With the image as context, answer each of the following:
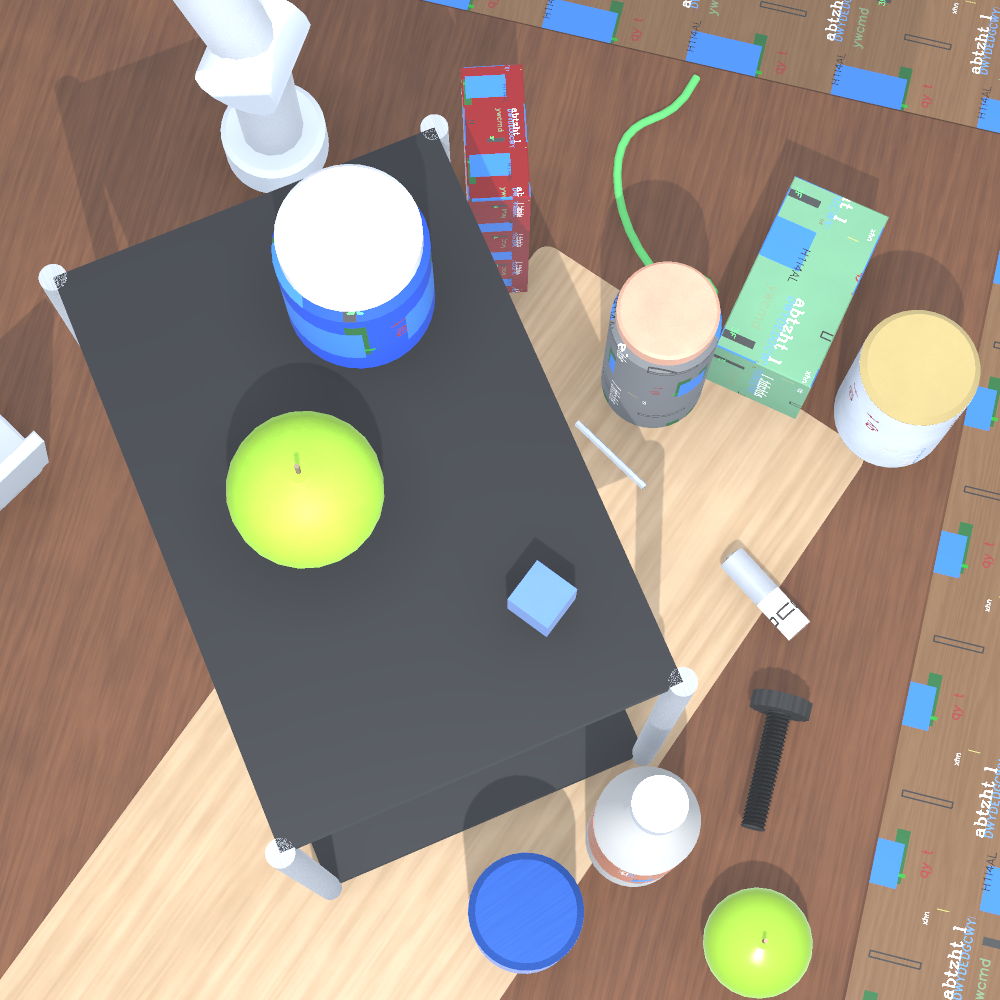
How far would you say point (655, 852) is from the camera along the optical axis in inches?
45.08

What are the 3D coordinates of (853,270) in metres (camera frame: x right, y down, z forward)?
(0.225, -0.146, 1.323)

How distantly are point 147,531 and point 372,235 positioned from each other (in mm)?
441

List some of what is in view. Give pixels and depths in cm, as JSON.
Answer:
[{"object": "battery", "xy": [765, 593], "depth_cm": 132.9}, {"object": "bottle", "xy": [642, 826], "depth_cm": 108.4}]

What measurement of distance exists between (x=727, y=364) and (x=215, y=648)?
0.45 meters

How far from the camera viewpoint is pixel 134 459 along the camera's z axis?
105.5 centimetres

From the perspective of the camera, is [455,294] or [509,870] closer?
[455,294]

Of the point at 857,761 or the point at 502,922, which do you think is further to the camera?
the point at 857,761

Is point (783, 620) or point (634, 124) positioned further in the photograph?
point (634, 124)

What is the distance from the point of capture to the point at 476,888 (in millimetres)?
1185

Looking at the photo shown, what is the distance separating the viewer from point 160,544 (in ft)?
3.43

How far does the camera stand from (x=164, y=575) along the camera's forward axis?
135.1 cm

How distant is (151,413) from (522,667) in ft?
0.75

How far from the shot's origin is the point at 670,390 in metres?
1.28

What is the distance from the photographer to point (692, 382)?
4.222 ft

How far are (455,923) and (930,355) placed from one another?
458 mm

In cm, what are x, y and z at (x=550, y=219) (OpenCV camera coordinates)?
(3.4, -19.0, 140.9)

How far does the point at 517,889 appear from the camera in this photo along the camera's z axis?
3.879 ft
